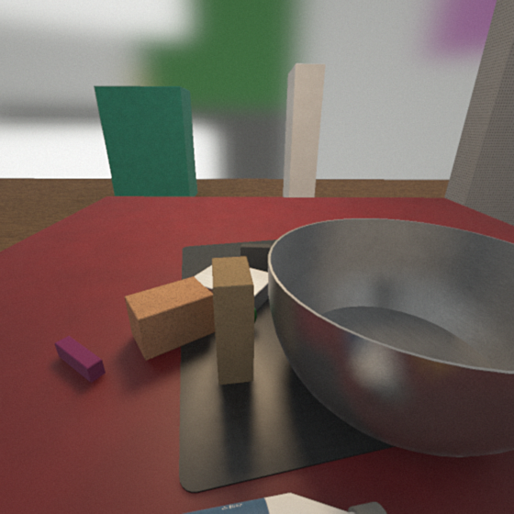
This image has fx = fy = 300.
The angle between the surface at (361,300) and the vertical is 36°.
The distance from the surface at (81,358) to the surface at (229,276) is 15.7 cm.
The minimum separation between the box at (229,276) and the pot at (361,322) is 1.3 cm.
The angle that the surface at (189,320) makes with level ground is 90°.
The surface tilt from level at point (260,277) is 0°.
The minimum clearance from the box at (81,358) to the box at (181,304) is 3.4 cm.
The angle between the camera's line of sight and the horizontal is 24°.
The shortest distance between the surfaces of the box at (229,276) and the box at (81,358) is 10.1 cm.
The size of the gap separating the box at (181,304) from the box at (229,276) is 1.9 cm.
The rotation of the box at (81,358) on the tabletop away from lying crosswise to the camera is 34°.
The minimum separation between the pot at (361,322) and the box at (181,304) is 6.2 cm.
